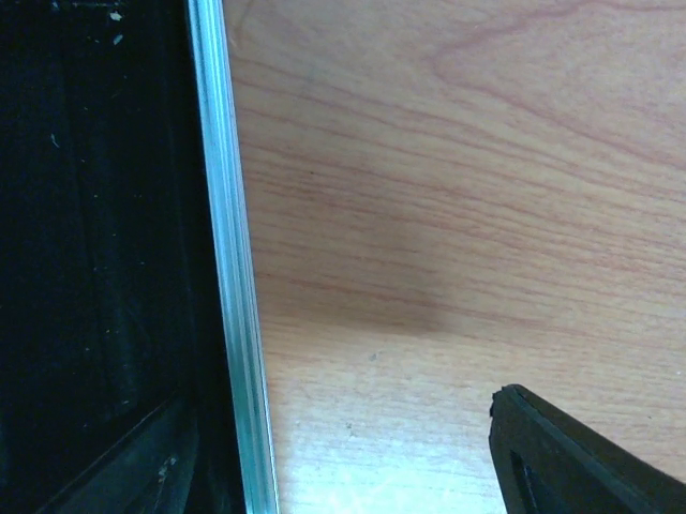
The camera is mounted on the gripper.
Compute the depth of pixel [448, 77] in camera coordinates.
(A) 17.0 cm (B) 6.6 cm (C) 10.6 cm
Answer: (C) 10.6 cm
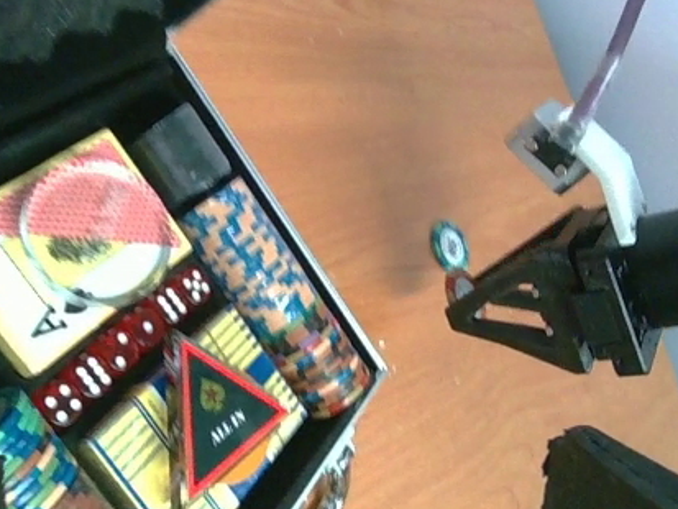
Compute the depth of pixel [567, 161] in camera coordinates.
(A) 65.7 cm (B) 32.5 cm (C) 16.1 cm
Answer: (B) 32.5 cm
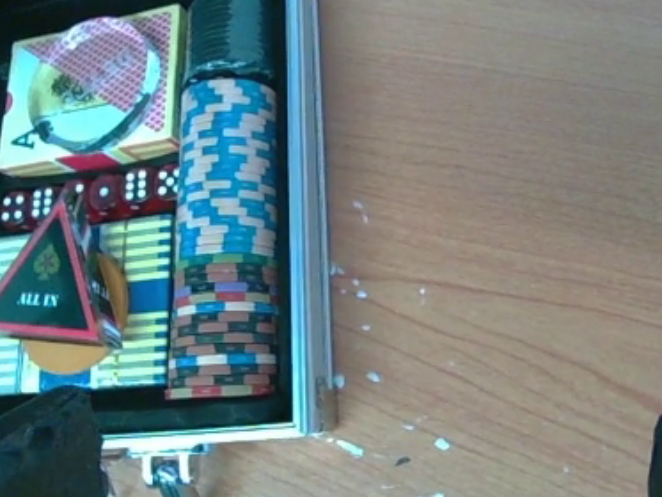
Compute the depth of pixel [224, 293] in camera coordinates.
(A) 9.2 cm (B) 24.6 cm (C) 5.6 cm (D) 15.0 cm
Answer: (B) 24.6 cm
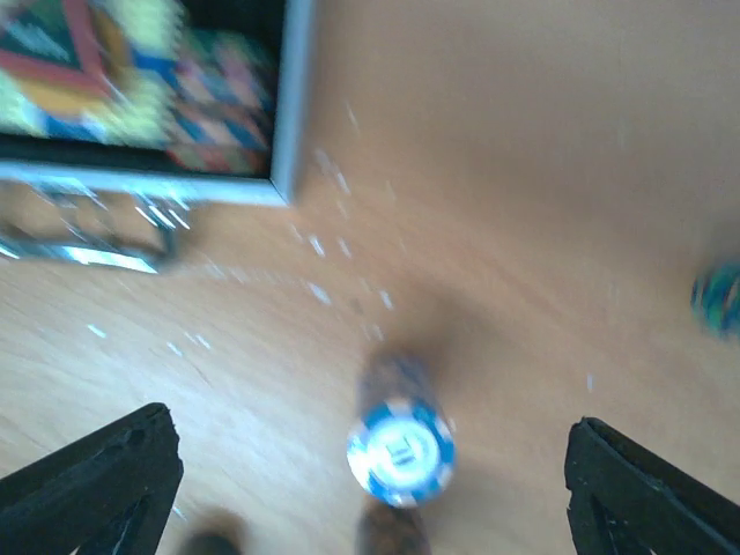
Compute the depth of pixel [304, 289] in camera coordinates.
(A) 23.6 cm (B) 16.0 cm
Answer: (A) 23.6 cm
